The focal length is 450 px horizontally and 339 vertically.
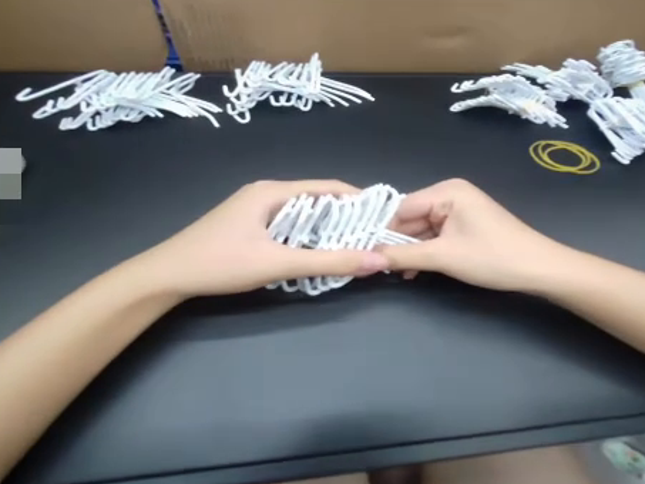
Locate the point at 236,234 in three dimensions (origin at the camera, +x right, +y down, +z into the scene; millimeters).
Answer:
(-44, -7, 247)

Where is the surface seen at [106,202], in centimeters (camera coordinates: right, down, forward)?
(-15.8, -4.1, 34.8)

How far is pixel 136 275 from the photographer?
0.24 m

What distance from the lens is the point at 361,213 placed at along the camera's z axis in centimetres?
24.6

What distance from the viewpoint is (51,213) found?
1.130ft

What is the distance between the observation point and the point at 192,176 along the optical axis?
0.36 metres

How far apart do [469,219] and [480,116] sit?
0.697 feet

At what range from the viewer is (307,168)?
1.209ft

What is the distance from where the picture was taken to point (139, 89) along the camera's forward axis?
355 mm

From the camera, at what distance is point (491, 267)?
242 millimetres

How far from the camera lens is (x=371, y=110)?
0.39m

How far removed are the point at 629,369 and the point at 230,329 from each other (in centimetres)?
22.3

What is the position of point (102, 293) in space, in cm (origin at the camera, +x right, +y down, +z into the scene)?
(-10.0, 2.8, 23.5)

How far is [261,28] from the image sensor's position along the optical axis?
0.37 metres
